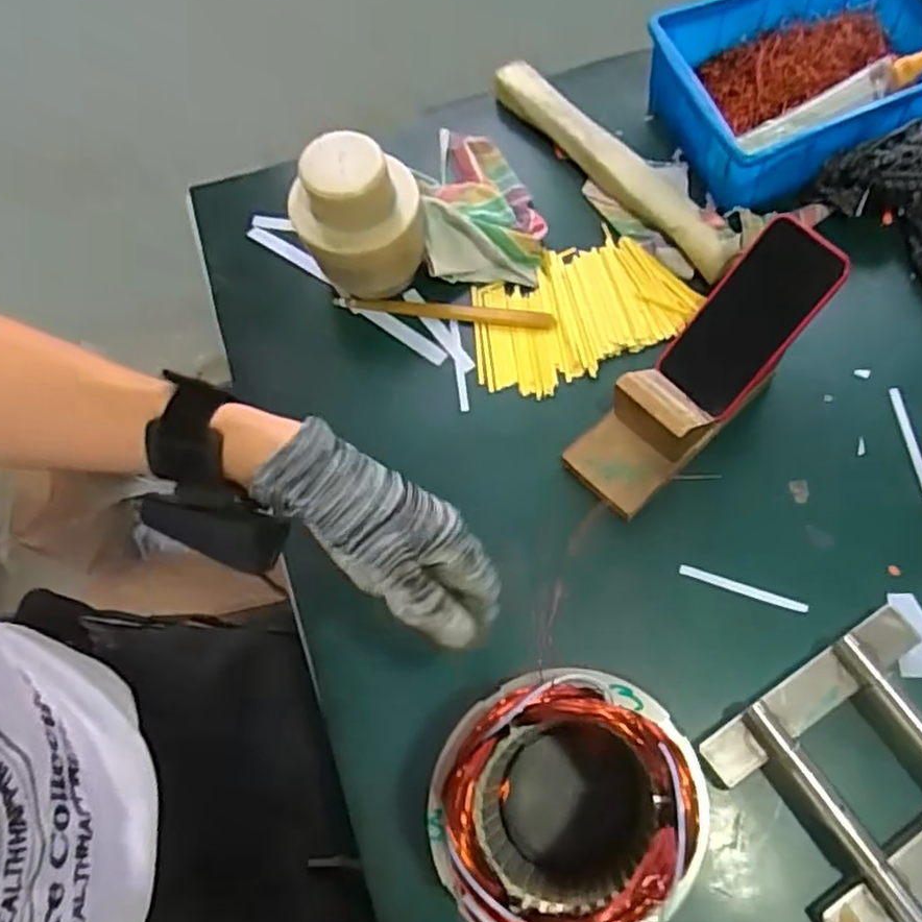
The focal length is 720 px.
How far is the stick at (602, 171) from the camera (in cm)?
72.9
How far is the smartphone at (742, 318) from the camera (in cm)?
61.0
